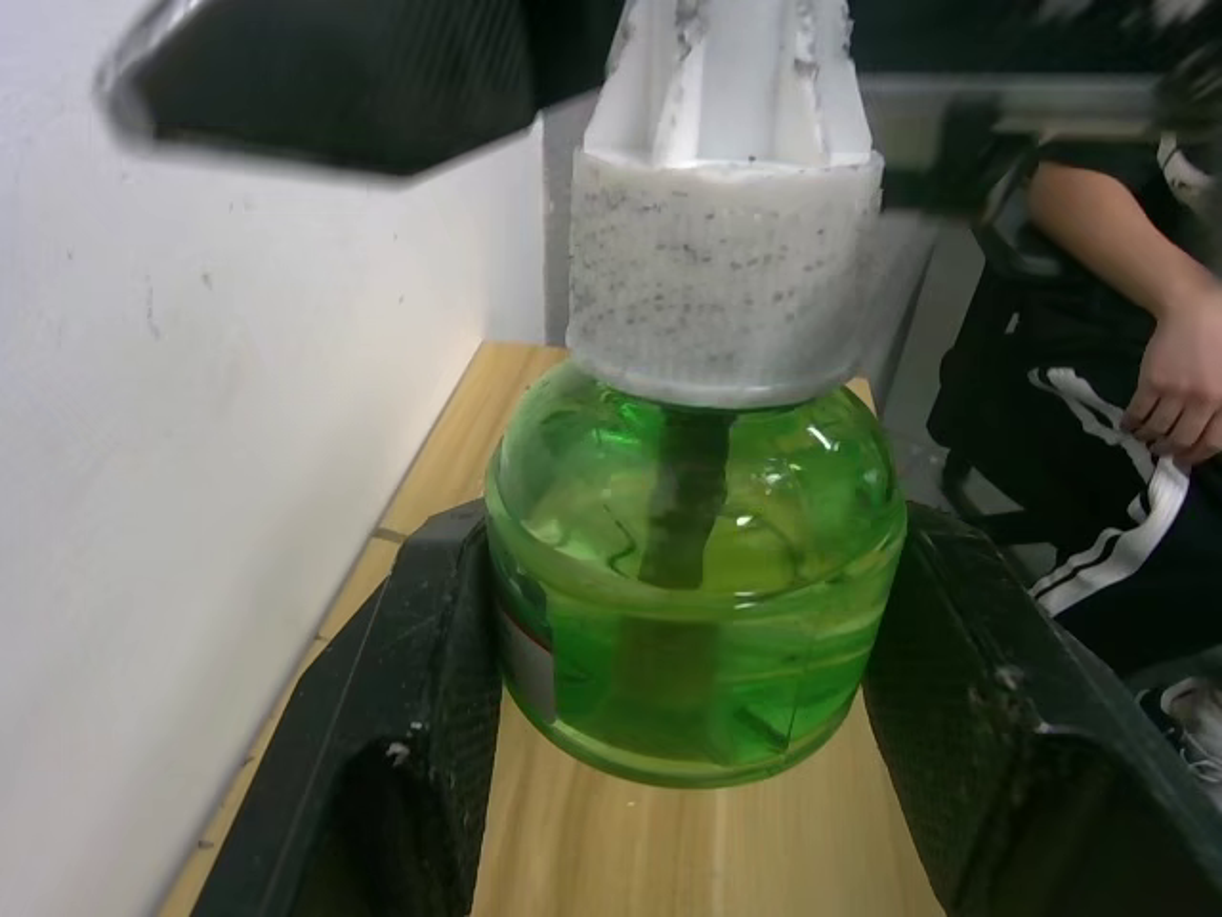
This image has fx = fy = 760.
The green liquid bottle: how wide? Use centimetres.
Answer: 3.7 cm
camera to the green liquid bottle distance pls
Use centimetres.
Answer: 6.5 cm
